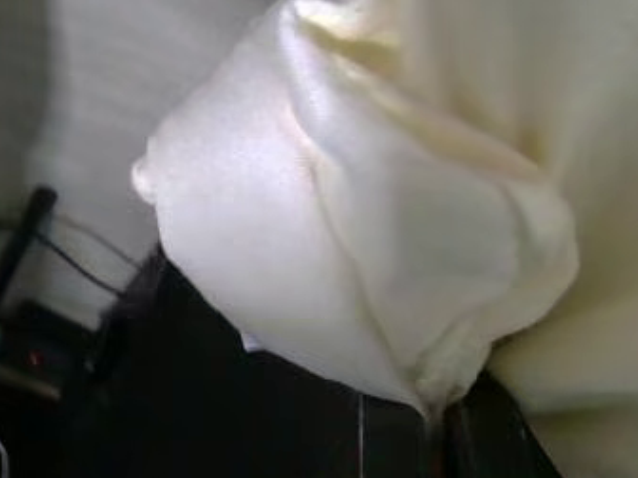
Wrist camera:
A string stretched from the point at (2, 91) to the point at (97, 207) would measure 170mm.
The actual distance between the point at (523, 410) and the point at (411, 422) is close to 13mm.
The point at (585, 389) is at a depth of 81mm.
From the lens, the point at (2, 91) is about 845mm away.
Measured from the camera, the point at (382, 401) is 80mm away.
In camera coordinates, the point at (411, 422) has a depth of 81mm.
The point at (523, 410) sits 82mm from the camera.
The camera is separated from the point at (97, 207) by 943mm.
